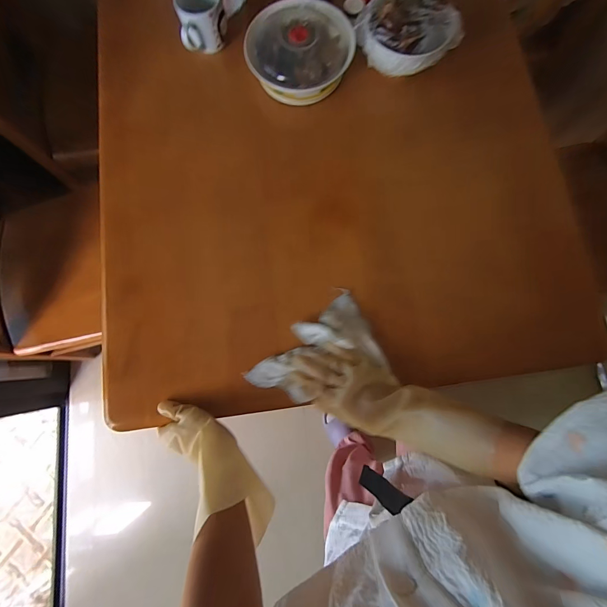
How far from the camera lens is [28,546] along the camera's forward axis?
1.405m

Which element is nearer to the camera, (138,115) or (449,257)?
(449,257)

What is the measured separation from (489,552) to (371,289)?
1.196 ft

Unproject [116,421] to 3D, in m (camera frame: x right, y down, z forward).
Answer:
(-0.298, 0.188, 0.543)

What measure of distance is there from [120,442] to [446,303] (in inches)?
52.94

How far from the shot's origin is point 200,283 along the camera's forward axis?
553mm

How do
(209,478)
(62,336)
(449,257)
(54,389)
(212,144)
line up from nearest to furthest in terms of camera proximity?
(209,478), (449,257), (212,144), (62,336), (54,389)

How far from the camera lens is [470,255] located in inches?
21.21

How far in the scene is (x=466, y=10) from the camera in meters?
0.601

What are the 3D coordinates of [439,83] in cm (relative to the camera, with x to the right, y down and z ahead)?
(25.4, -41.0, 57.9)

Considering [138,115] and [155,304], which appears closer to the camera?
[155,304]

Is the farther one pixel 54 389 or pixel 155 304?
pixel 54 389

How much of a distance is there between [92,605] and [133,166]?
1509 mm

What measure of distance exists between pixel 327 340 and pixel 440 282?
21.6cm

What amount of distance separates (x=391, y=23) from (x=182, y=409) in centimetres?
70.4

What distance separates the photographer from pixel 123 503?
1297mm

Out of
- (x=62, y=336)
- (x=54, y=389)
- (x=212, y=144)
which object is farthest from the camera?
(x=54, y=389)

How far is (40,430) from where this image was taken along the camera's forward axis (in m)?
1.342

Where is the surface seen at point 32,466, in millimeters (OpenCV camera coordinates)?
(-1074, 643, 1368)

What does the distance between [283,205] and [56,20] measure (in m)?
1.148

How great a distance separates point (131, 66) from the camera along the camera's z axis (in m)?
0.621

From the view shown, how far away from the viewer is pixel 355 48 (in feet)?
1.843

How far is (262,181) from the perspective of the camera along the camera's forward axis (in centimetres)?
58.4
